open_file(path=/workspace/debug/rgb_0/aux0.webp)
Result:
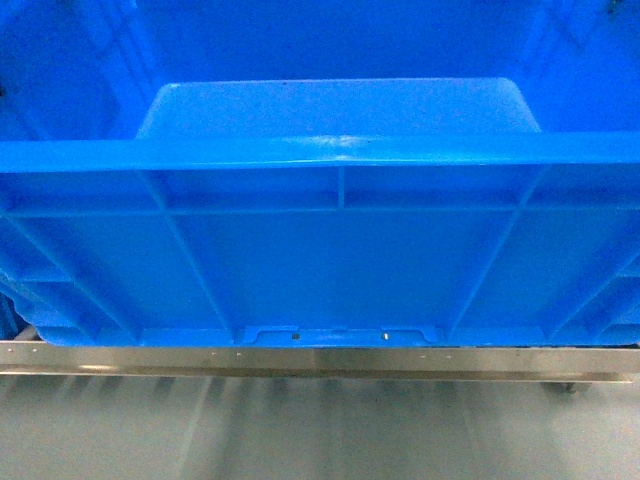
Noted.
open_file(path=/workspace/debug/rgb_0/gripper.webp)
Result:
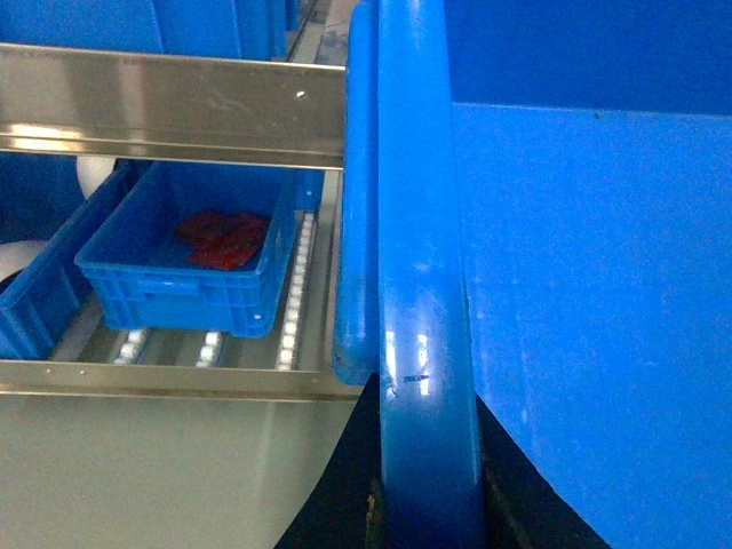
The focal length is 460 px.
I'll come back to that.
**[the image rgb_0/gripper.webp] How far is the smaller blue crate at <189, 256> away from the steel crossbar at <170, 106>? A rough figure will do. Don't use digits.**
fifty-eight centimetres

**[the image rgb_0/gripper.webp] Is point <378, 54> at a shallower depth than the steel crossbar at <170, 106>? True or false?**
true

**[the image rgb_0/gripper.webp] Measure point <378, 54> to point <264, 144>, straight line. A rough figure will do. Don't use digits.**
thirty-nine centimetres

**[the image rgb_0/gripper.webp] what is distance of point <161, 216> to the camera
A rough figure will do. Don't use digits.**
ninety-nine centimetres

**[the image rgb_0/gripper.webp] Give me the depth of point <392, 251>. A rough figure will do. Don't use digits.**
eight centimetres

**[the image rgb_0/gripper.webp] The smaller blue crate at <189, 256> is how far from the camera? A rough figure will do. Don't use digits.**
ninety-seven centimetres

